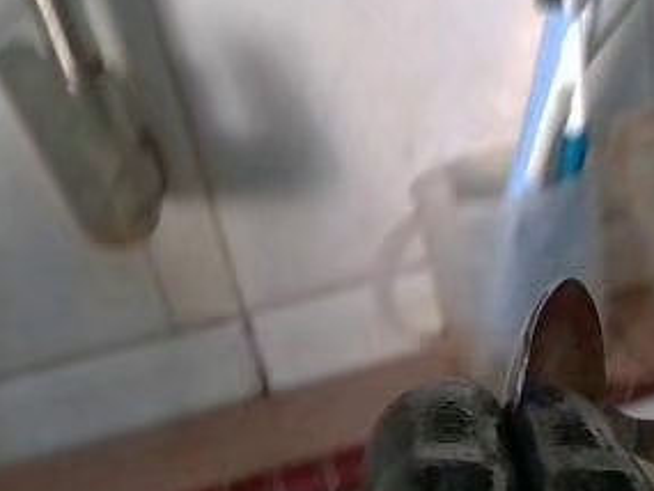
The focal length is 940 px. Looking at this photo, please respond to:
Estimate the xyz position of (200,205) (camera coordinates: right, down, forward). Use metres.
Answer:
(-0.049, -0.015, 0.378)

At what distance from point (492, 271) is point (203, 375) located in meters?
0.138

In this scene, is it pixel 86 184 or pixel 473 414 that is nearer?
pixel 473 414

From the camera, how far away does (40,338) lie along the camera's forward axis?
15.16 inches

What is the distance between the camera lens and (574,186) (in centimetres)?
32.1

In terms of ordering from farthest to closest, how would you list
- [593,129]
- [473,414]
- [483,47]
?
[483,47] → [593,129] → [473,414]

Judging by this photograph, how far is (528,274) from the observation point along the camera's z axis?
32.8 centimetres

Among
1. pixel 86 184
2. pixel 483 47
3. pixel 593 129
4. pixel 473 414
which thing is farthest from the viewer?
pixel 483 47

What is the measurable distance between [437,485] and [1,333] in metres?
0.342

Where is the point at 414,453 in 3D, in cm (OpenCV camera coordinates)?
(0.7, 1.7, 7.6)

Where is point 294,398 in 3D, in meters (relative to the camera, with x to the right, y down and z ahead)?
(-0.013, 0.065, 0.392)

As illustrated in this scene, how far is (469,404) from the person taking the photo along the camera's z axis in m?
0.088

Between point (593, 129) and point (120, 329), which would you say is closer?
point (593, 129)

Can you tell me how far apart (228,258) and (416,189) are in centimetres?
8.4

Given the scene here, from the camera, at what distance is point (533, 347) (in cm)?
11.1

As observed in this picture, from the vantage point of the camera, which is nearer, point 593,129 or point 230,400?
point 593,129

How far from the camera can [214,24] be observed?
359 millimetres

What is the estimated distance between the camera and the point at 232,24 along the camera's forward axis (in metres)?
0.360

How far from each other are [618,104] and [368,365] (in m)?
0.153

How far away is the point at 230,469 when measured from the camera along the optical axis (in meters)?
0.350

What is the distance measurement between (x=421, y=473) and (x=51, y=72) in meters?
0.244

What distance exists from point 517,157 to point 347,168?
0.081 meters

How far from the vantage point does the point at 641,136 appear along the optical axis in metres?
0.311
